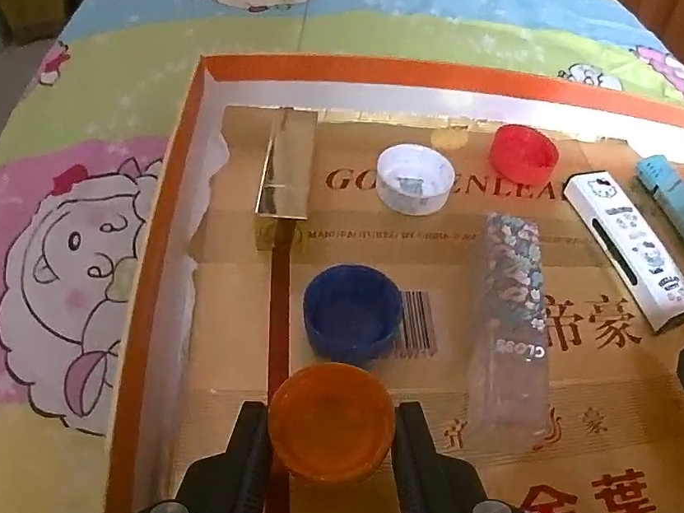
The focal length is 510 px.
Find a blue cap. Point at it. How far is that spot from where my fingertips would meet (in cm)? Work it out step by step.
Where the fingertips would meet: pixel (335, 417), depth ≈ 13.1 cm
Blue cap: pixel (350, 310), depth ≈ 15.6 cm
Forward = object depth − fingertip depth = 15.6 − 13.1 = 2.5 cm
Right of the fingertips ≈ 0.4 cm
Down from the fingertips ≈ -2.7 cm
Distance = √(forward² + right² + down²) = √(2.5² + 0.4² + (-2.7)²) = 3.7 cm
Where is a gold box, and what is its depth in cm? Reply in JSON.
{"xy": [285, 179], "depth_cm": 17.8}
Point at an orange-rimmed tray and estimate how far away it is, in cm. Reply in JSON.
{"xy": [179, 150], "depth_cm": 17.3}
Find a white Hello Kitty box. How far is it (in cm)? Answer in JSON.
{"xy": [632, 240], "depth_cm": 18.3}
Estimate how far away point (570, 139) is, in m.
0.237
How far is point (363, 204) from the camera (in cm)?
19.7
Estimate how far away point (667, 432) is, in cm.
14.5
